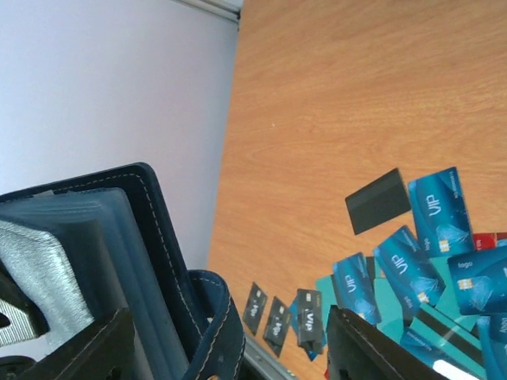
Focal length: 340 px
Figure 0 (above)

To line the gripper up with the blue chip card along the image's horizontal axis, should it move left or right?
Right
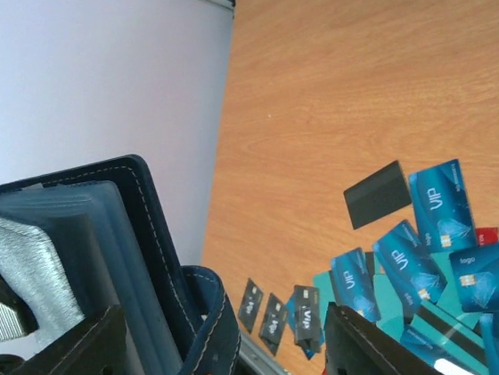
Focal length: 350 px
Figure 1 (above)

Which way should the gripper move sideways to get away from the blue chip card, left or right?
Left
